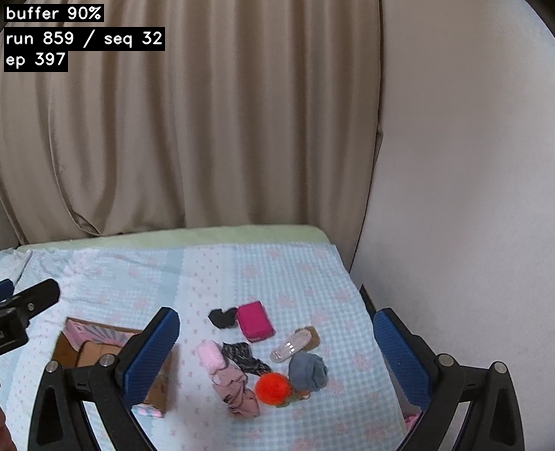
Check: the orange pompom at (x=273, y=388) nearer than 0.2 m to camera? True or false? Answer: False
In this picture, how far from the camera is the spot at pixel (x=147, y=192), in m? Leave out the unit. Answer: 0.833
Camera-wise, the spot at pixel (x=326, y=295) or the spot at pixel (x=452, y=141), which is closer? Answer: spot at pixel (x=452, y=141)
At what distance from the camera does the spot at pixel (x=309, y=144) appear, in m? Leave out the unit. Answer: 0.878
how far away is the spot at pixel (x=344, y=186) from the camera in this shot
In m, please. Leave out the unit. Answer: 0.863
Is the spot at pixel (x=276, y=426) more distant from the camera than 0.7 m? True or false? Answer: False
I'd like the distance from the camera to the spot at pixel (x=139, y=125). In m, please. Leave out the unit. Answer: 0.689
